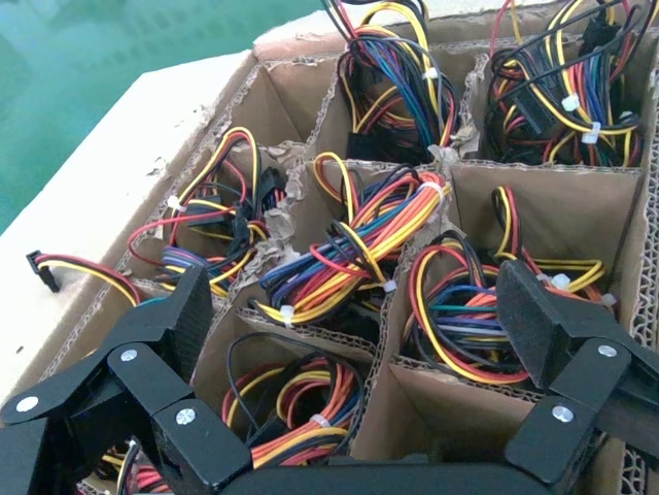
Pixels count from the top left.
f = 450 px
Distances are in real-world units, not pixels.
how far the point at (631, 34) from the point at (437, 76)
Round it. Write numbers in words. Answer: four inches
Say the depth of the point at (337, 335). Round it. Write numbers in words. Answer: seven inches
Depth-wise, which is further back, the point at (573, 289) or the point at (631, 34)? Answer: the point at (631, 34)
Okay, how far behind the point at (430, 268) does the point at (478, 90) sit? Round it. Write numbers in words. Answer: two inches
Give me the direct distance from the point at (430, 268) to the point at (573, 289). Round it. Write numbers in words. Answer: two inches
What distance separates the point at (437, 76) from the camera? Round it. Write numbers in words. Answer: nine inches
Find the real distance, not the image one, between the point at (337, 335) and the point at (647, 222). Round it. Write numbers in words. Answer: five inches
Is the point at (647, 222) less than 10 inches out from the lens? Answer: yes
